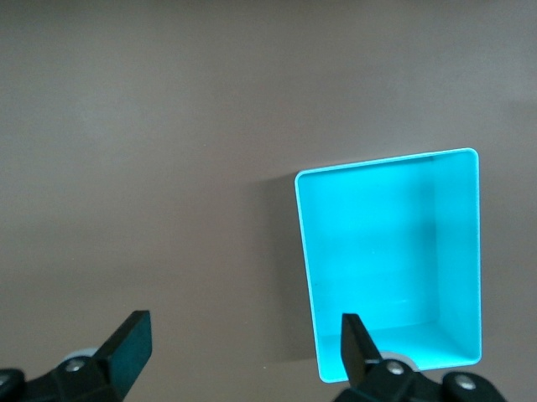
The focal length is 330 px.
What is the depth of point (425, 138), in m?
0.512
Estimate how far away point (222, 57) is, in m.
0.489
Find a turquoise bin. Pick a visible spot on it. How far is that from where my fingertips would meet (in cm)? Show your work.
Where the fingertips would meet: at (249, 320), depth ≈ 16.4 cm
Turquoise bin: at (390, 225), depth ≈ 53.8 cm
Forward = object depth - fingertip depth = 53.8 - 16.4 = 37.4 cm
Right of the fingertips ≈ 21.0 cm
Down from the fingertips ≈ -2.1 cm
Straight-line distance = √(forward² + right² + down²) = √(37.4² + 21.0² + (-2.1)²) = 42.9 cm
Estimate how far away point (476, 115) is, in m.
0.505
